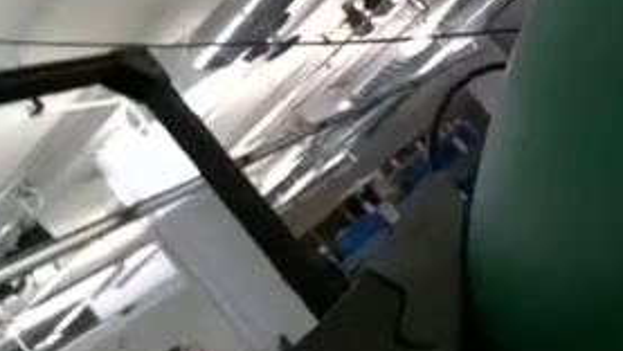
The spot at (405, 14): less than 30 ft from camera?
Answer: Yes
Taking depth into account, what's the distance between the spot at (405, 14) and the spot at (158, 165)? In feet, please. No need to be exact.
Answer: About 6 ft, straight-line.
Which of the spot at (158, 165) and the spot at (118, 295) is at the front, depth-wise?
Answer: The spot at (158, 165) is the nearer one.
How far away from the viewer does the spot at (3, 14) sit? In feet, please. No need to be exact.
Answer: 10 ft.
